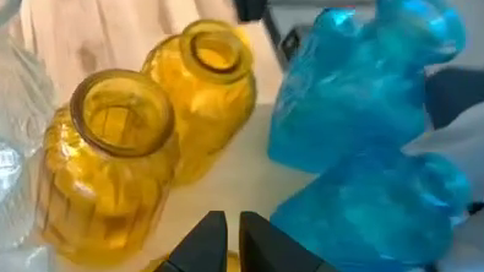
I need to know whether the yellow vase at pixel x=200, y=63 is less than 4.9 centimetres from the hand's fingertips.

no

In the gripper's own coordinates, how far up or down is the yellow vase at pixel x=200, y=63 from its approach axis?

3.5 centimetres up

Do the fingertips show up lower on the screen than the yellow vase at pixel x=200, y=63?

yes

